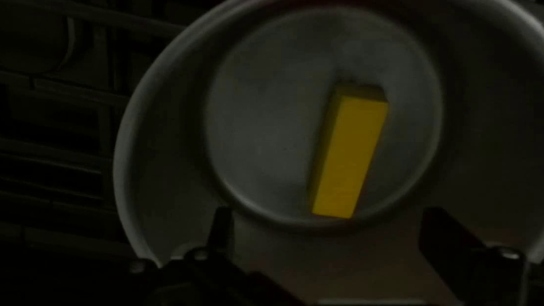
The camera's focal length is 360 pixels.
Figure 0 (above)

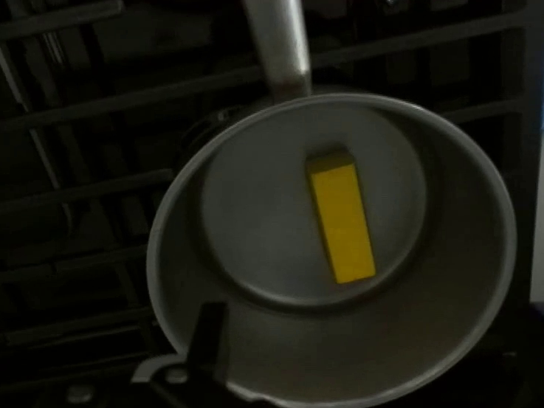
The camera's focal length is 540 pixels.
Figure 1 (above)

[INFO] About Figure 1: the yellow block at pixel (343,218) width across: 2.9 centimetres
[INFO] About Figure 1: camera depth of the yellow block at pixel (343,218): 33.6 centimetres
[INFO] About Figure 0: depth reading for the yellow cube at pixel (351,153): 20.8 centimetres
